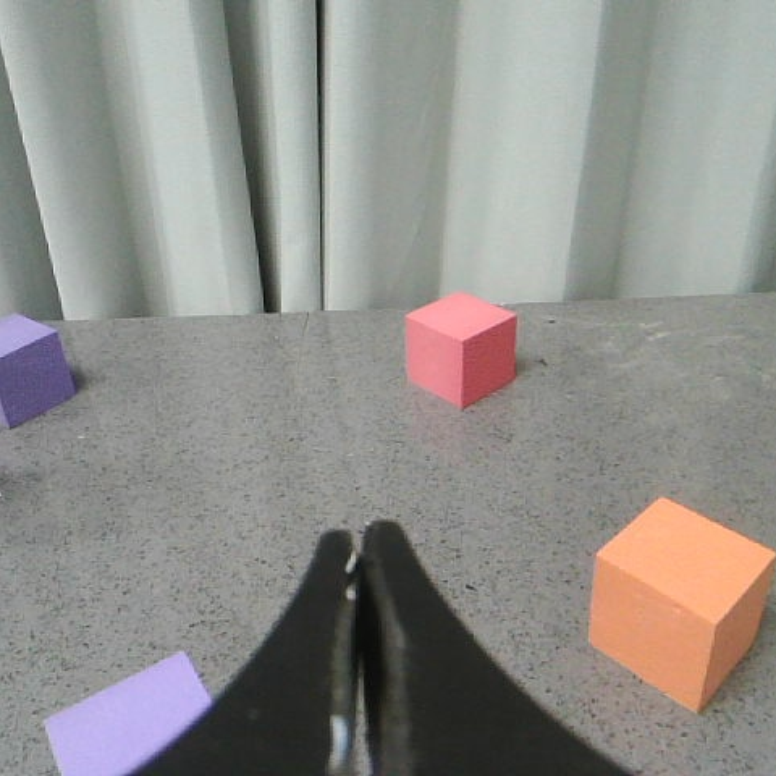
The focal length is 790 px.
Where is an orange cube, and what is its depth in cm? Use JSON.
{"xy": [681, 582], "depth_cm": 36.4}
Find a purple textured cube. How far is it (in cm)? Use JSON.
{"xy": [10, 362], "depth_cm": 60.2}
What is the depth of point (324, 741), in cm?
6.6
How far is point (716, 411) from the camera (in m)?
0.586
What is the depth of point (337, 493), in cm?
52.8
